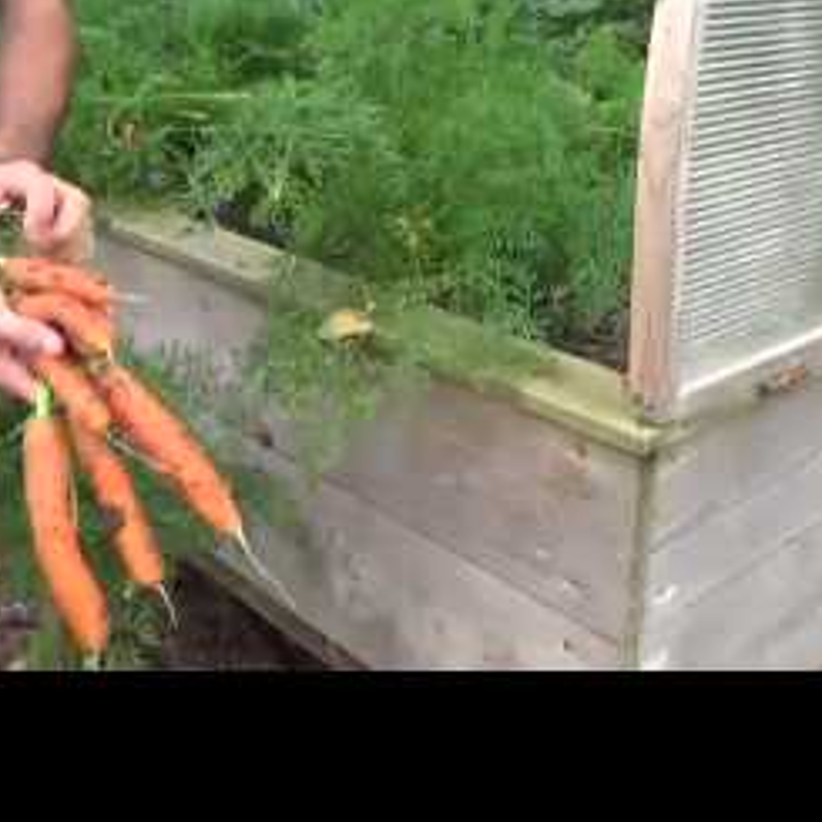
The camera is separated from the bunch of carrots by 4.2 feet.
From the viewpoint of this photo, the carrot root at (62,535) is 4.2 feet away.
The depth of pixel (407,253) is 4.8 feet.
